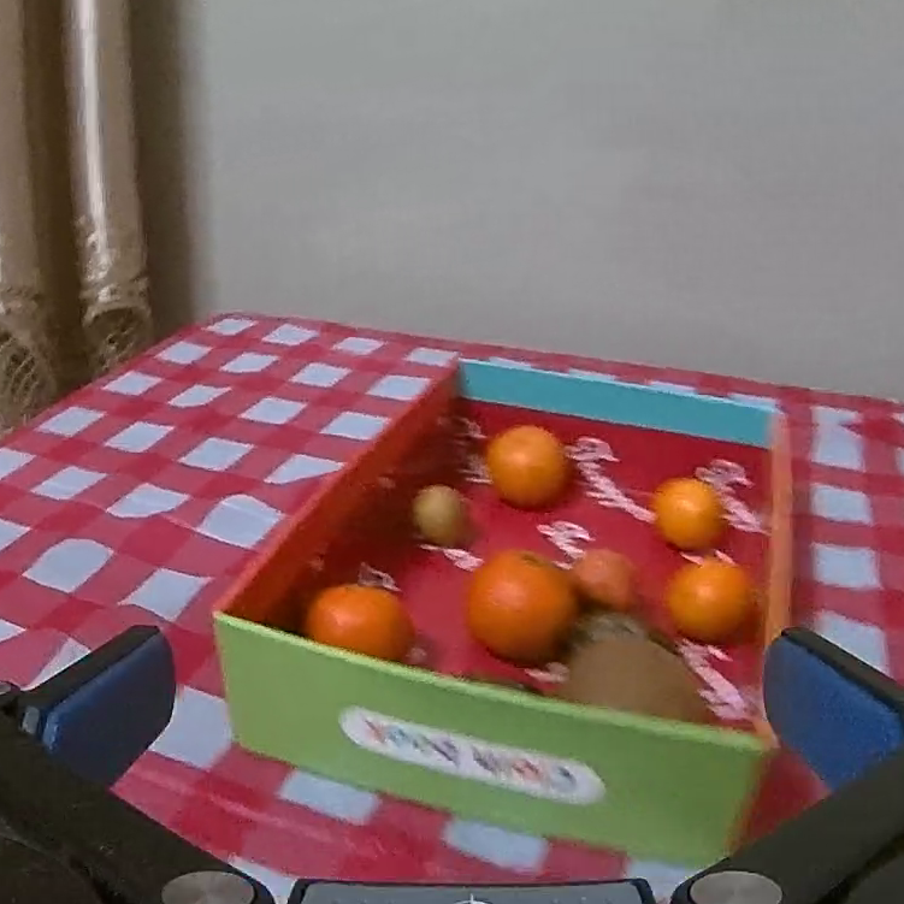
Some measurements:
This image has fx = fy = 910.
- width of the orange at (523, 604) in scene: 40 millimetres
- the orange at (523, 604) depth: 315 millimetres
